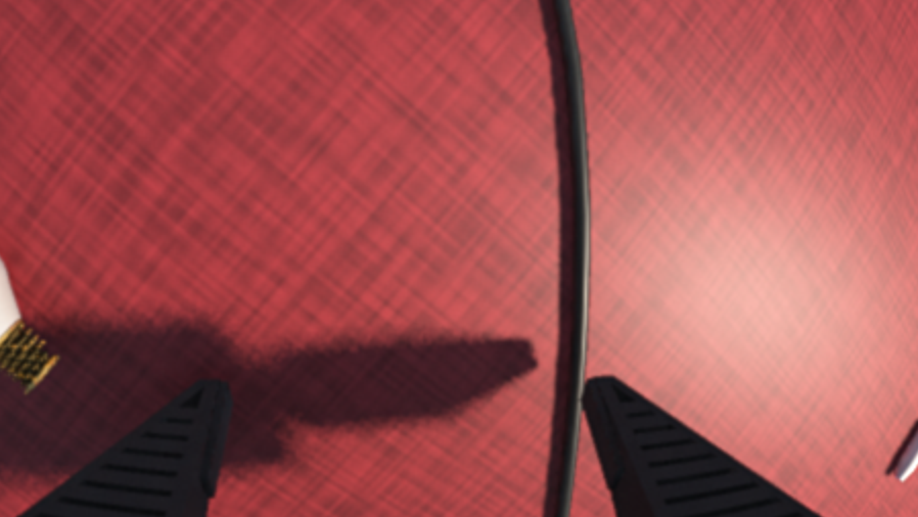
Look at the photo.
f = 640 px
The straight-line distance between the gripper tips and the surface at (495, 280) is 3.2 centimetres.
